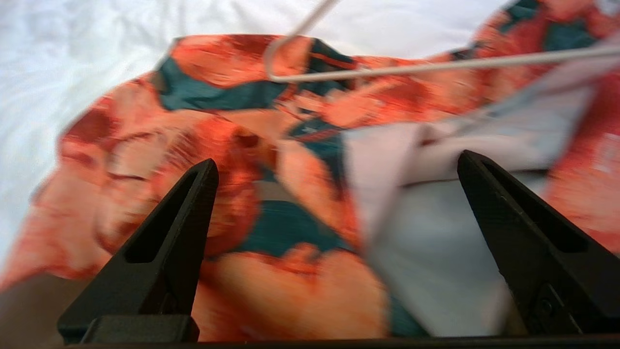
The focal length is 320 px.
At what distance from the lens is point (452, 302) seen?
11.9 centimetres

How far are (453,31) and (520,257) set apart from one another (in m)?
0.212

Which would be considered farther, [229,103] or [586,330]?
[229,103]

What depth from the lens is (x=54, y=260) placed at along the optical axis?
0.122 meters

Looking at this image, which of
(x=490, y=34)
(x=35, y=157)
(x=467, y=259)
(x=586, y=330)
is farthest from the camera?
(x=35, y=157)

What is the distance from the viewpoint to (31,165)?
24.9 cm

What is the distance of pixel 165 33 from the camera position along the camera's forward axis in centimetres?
33.8

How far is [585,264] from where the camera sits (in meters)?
0.067

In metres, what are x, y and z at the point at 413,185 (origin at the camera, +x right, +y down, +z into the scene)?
(0.048, 0.003, 0.144)

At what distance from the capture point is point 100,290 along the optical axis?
0.065 metres

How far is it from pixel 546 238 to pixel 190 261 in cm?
9.3

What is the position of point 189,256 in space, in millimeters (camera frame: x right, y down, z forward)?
(-35, 22, 89)

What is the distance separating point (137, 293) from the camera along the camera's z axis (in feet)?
0.211

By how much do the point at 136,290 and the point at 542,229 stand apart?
10.1 centimetres

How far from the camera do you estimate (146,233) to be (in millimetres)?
82

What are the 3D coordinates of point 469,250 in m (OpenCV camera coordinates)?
(0.064, 0.029, 0.124)

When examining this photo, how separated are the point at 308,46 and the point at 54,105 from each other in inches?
10.41

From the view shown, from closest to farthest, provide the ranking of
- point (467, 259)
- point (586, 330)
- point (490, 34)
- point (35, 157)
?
1. point (586, 330)
2. point (467, 259)
3. point (490, 34)
4. point (35, 157)

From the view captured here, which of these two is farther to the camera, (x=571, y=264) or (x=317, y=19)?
(x=317, y=19)

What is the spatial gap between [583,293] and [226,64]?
230mm

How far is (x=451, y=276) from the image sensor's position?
4.83 inches

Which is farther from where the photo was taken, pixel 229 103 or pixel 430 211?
pixel 229 103
